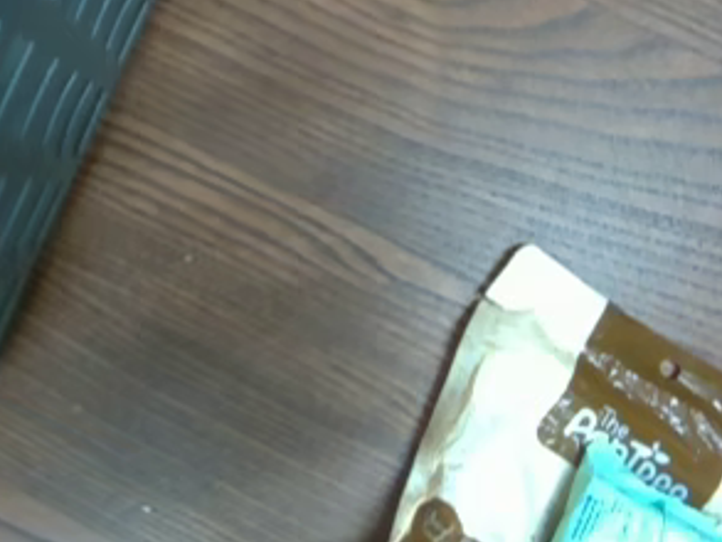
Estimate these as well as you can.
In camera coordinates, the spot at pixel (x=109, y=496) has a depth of 33.3 cm.
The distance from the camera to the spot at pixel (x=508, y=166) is 33.0 cm.
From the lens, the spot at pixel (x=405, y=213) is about 33.0 cm away.
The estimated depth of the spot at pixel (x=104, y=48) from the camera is 27.1 cm.
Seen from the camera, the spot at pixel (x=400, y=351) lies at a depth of 33.2 cm.
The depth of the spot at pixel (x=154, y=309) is 33.0 cm.
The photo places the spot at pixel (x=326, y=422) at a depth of 33.3 cm.
